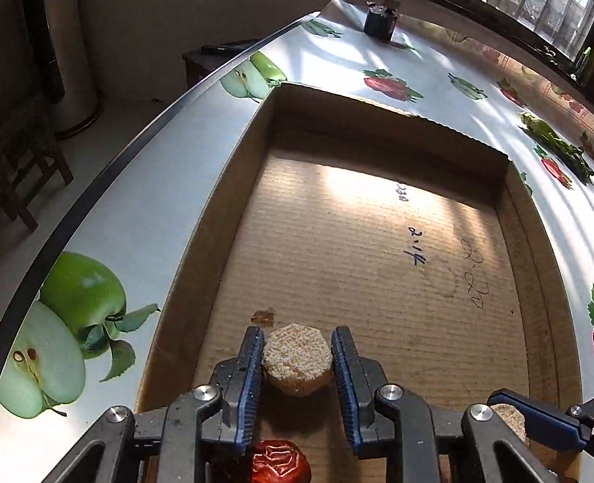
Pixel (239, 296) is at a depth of 13.9 cm.
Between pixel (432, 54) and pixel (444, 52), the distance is 4.5 cm.
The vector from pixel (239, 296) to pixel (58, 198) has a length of 138.9 cm.
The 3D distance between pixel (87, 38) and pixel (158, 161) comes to 180.7 cm.
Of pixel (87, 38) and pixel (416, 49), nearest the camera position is pixel (416, 49).
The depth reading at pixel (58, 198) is 102.8 cm.
